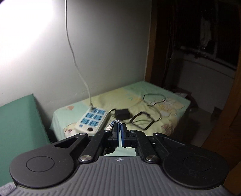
1. How wide is the adapter at (x=122, y=114), so I know how far to open the claw? I need it in centimetres. Round it.
Somewhere near 7 cm.
2. how far apart the pale sheet at (x=135, y=102) and the adapter at (x=122, y=114)
I need it in centimetres. Round it.
Roughly 18 cm.
